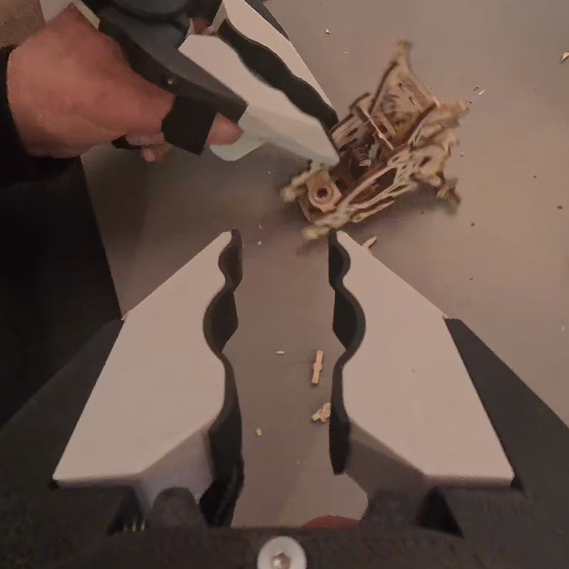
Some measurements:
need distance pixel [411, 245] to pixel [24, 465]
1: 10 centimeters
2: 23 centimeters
2

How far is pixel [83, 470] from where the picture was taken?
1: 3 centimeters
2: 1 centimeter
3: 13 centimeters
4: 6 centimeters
4

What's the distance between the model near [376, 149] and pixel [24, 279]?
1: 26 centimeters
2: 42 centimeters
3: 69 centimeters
1

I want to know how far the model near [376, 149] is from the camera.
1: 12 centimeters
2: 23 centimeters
2

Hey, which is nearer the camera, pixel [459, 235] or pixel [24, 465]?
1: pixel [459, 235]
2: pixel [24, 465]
2

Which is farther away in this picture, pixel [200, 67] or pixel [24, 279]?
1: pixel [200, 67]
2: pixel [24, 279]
2

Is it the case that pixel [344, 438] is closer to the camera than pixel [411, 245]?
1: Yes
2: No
1

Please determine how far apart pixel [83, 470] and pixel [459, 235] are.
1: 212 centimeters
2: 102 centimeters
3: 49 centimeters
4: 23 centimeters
4

